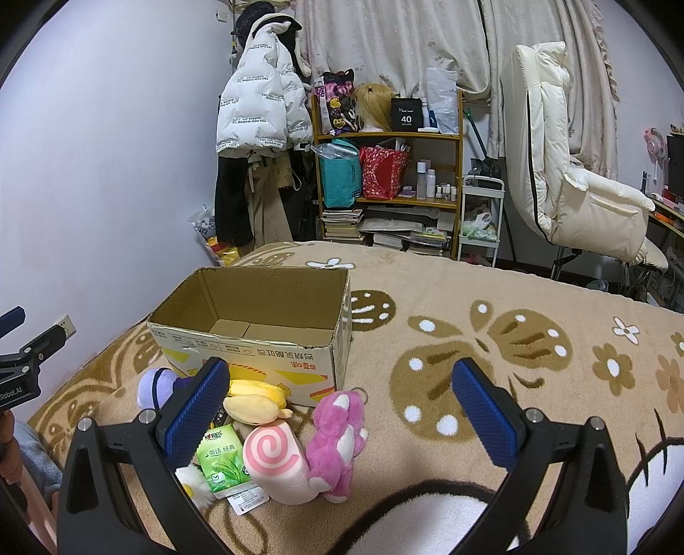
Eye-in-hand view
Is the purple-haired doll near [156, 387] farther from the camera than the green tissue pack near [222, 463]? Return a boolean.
true
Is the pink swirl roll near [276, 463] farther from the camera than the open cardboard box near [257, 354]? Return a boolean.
false
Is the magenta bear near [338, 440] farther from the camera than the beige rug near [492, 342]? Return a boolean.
false
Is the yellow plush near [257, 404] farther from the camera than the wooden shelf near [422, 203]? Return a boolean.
false
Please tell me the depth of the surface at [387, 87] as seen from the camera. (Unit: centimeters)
99.8 cm
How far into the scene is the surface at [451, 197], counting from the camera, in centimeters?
113.2 cm
